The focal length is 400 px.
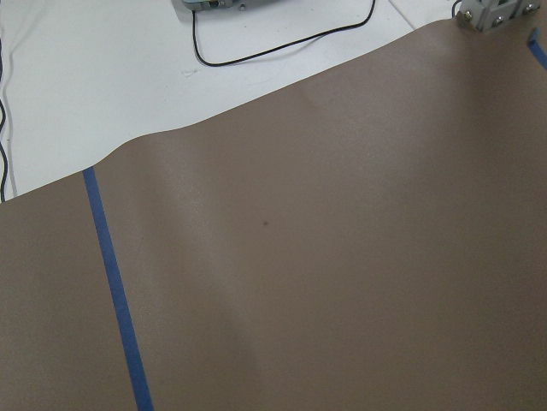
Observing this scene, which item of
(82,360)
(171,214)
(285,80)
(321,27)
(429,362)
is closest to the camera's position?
(429,362)

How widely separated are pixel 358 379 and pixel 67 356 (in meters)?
0.201

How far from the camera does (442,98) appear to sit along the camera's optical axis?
0.337m

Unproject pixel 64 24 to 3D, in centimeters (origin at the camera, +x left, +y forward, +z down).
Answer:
(31.5, 59.6, -27.6)

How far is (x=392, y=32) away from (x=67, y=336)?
0.505 m

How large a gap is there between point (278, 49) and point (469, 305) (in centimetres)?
40.1

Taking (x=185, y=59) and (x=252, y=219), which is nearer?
(x=252, y=219)

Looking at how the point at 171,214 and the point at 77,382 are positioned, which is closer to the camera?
the point at 77,382

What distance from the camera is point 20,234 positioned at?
0.326 metres

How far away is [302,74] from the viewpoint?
20.01 inches

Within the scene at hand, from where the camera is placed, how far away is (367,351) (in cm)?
25.9

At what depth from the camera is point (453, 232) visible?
0.940 feet

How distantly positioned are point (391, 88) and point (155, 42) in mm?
364

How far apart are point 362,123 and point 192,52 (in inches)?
12.27

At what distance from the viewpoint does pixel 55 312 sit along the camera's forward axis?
0.963 feet

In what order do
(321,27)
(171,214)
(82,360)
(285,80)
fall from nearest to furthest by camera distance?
1. (82,360)
2. (171,214)
3. (285,80)
4. (321,27)

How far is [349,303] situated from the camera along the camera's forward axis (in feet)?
0.897

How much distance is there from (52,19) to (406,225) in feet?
2.016

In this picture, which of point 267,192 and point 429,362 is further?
point 267,192

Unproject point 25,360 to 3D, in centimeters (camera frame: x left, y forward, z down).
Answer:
(17.7, 28.1, 10.8)

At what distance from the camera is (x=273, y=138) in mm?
339

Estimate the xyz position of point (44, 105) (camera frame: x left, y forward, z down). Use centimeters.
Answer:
(30.6, 53.0, -13.6)

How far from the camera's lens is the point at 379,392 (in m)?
0.248
